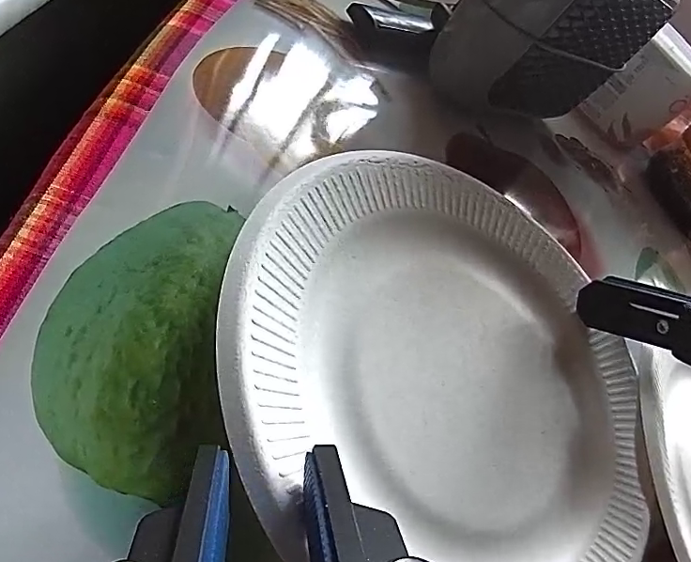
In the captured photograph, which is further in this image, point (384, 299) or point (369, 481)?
point (384, 299)

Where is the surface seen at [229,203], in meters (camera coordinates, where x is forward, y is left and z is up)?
(0.179, 0.036, 0.025)

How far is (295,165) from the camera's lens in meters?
0.202

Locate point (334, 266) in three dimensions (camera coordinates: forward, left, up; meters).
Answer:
(0.169, 0.003, 0.004)

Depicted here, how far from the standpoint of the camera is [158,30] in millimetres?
217

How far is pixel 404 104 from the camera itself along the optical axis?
0.857 ft

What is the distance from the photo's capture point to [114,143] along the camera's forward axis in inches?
6.85

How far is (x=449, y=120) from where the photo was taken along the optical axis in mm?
273

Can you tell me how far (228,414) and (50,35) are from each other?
0.892 ft

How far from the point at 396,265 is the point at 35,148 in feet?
0.959

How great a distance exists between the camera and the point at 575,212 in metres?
0.287

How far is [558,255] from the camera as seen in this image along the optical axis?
220 mm

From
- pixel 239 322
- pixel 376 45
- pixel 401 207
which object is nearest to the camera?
pixel 239 322

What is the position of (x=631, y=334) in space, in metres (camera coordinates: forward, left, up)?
(0.197, -0.108, -0.018)

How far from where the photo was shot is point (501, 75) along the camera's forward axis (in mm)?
251

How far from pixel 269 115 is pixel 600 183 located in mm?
217

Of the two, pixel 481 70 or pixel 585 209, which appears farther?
pixel 585 209

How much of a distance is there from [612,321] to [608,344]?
0.013m

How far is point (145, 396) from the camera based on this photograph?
13.5 cm

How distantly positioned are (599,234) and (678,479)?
134 mm

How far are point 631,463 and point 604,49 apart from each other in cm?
19.4

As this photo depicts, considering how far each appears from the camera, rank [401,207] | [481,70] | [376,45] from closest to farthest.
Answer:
1. [401,207]
2. [481,70]
3. [376,45]
